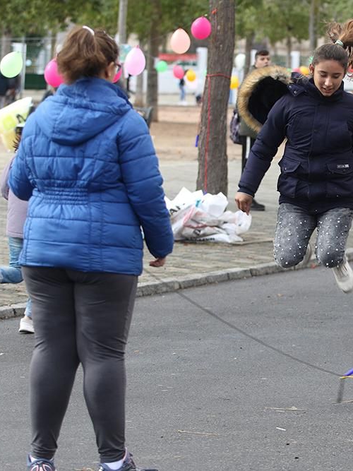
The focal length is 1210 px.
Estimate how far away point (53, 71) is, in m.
14.789
